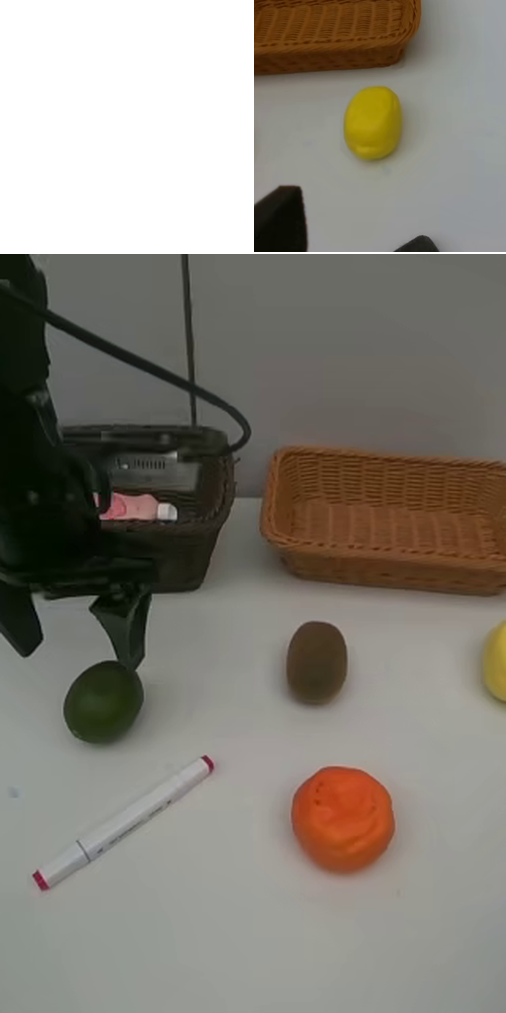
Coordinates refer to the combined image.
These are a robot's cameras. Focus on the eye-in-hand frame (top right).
Operator: need width of the lemon located at <374, 122>
Answer in centimetres. Leave out the unit.
Robot: 6.1
Operator: Tell me the distance between the camera and the lemon located at <374, 122>. Answer in centimetres. Leave out the unit.
Robot: 41.9
Operator: what is distance of the light basket located at <322, 54> to the camera
Answer in centimetres. Leave out the unit.
Robot: 51.5
Operator: How far do you reckon the eraser block located at <416, 250> is from the light basket located at <322, 54> (centimetres)? Leave out the unit.
Robot: 26.5
